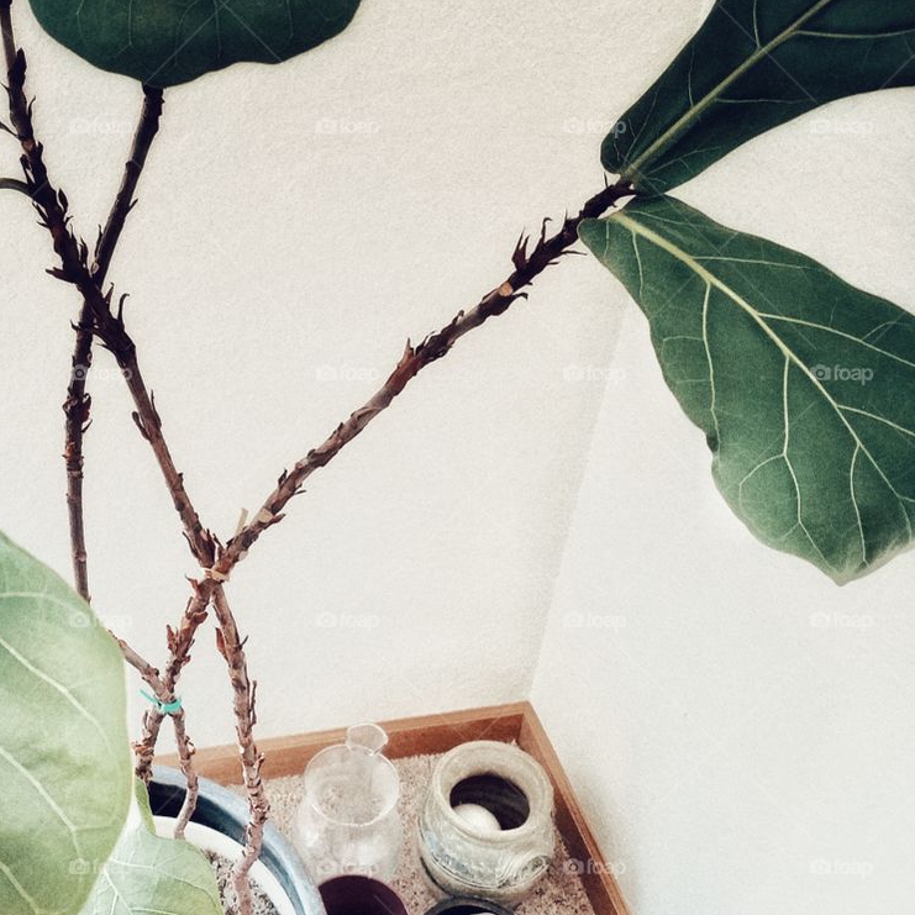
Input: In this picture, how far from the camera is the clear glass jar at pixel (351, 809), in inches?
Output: 51.5
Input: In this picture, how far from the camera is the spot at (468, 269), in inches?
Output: 42.3
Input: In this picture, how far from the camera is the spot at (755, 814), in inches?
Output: 41.4
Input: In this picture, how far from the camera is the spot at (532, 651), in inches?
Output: 55.3
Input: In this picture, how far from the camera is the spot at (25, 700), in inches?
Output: 20.8
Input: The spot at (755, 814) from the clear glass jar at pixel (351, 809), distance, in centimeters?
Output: 41.0
